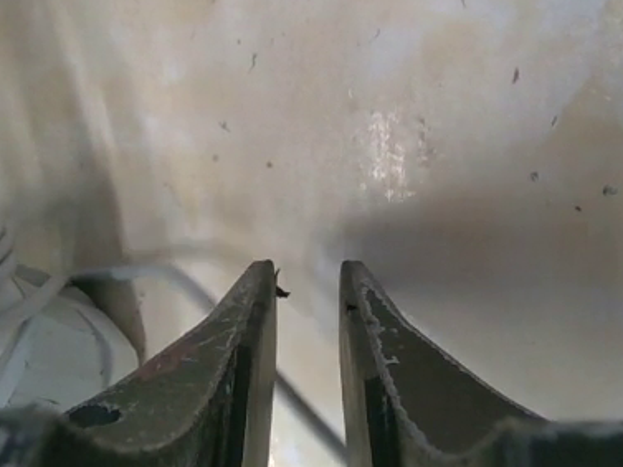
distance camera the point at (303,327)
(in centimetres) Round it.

17 cm

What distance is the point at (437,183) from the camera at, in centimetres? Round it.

14 cm

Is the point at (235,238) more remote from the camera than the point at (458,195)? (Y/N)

Y

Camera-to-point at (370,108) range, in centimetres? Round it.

14 cm

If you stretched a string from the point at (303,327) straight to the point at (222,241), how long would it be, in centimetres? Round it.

3 cm

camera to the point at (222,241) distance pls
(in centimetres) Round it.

18 cm

